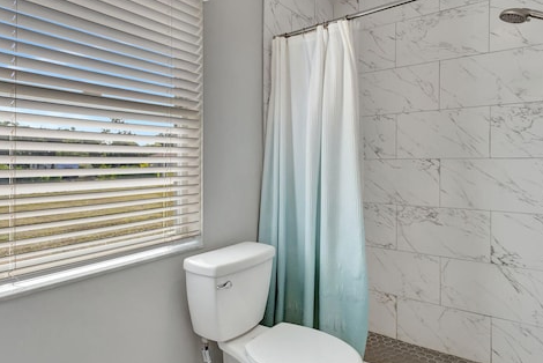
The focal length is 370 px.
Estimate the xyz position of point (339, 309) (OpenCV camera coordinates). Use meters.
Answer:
(0.35, 0.66, 1.94)

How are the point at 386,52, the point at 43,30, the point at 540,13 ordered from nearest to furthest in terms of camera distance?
the point at 43,30 → the point at 540,13 → the point at 386,52

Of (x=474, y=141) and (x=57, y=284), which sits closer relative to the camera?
(x=57, y=284)

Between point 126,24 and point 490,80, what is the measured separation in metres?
1.94

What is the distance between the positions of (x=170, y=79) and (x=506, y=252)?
2.02 meters

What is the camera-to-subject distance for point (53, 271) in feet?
4.34

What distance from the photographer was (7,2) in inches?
45.6

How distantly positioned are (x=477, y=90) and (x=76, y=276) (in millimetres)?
2216

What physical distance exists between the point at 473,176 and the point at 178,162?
66.2 inches

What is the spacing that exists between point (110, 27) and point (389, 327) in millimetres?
2371

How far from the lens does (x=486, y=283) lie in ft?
6.95

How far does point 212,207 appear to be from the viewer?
6.07 ft

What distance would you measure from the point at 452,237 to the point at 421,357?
2.42ft

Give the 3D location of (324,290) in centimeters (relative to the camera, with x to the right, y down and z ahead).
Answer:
(28, 56, 195)

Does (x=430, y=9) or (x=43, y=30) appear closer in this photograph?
(x=43, y=30)

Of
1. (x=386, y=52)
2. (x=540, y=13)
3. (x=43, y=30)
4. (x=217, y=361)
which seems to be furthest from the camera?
(x=386, y=52)

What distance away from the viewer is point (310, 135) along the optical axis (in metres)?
1.92

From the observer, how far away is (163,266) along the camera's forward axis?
165cm

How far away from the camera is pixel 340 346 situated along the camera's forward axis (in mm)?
1561

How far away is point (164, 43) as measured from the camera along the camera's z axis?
5.27 ft

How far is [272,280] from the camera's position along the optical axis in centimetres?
207

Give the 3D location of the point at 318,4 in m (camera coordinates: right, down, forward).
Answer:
(0.34, -1.27, 2.55)

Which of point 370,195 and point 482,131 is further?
point 370,195
